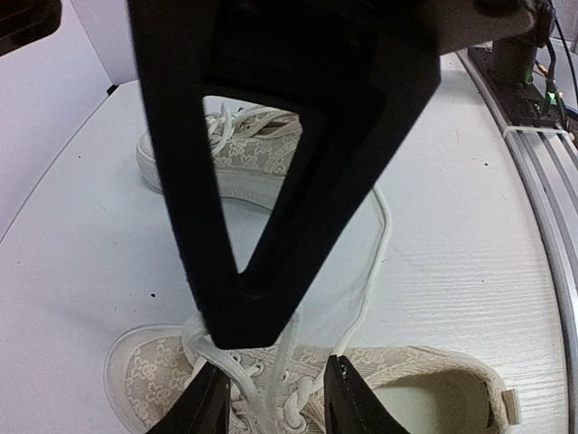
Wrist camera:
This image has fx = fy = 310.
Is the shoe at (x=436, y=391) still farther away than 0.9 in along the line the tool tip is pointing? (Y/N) N
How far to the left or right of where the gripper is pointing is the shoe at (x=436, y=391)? 0.080 m to the right
